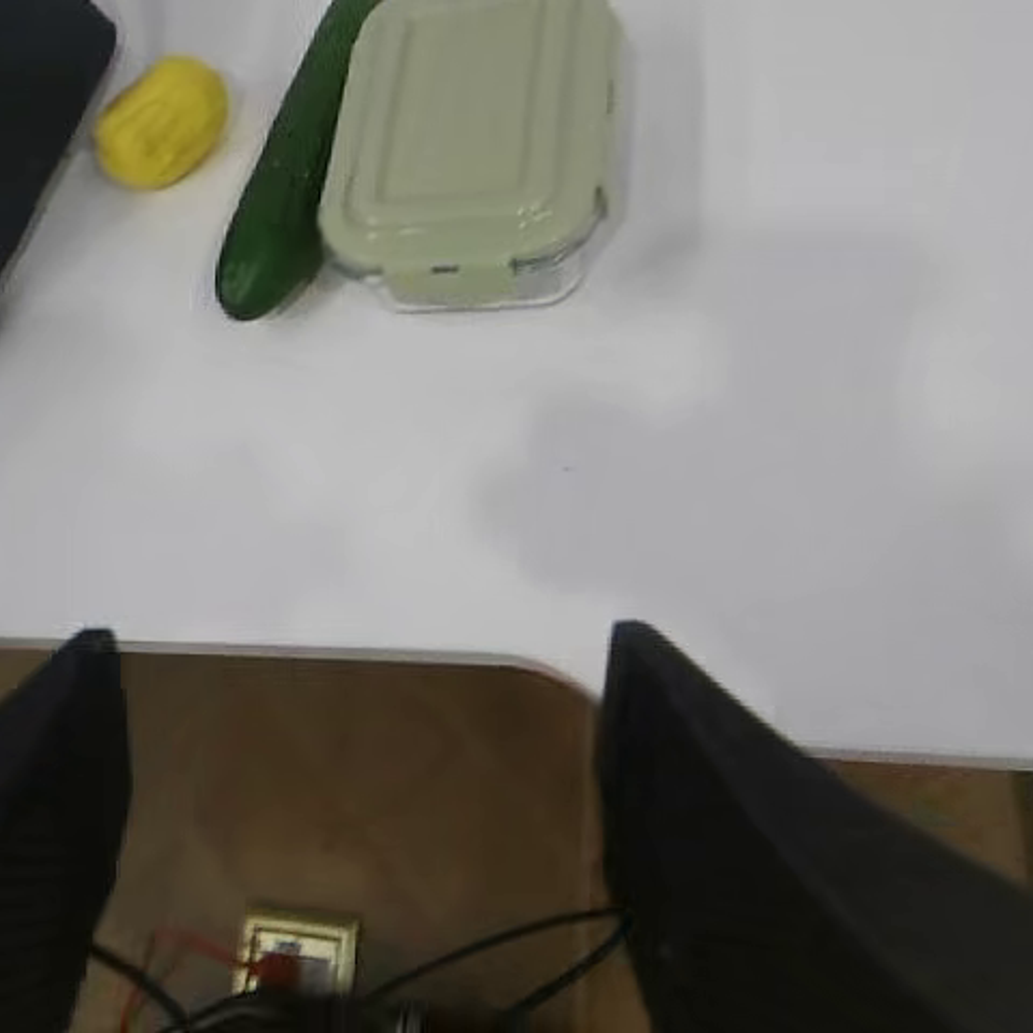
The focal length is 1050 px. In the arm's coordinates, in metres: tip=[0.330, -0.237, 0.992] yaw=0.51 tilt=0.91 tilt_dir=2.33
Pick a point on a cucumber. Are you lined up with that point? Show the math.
Cucumber: at (272, 246)
Going straight down, the gripper lands at: (571, 872)
Gap right in the picture ≈ -0.092 m
Gap up in the picture ≈ 0.236 m
Picture right, in the arm's axes = (cos(yaw), sin(yaw)) = (cos(0.51), sin(0.51)) = (0.873, 0.488)
Picture up, in the arm's axes = (-sin(yaw), cos(yaw)) = (-0.488, 0.873)
Move = gap right · picture right + gap up · picture up = -0.092 · (0.873, 0.488) + 0.236 · (-0.488, 0.873) = (-0.195, 0.161) m
Goal = tip + move = (0.330, -0.237) + (-0.195, 0.161) = (0.135, -0.076) m
Length of the move = √((-0.195)² + 0.161²) = 0.253 m
Lined up (within 0.02 m)? 0.253 ≥ 0.02, so no
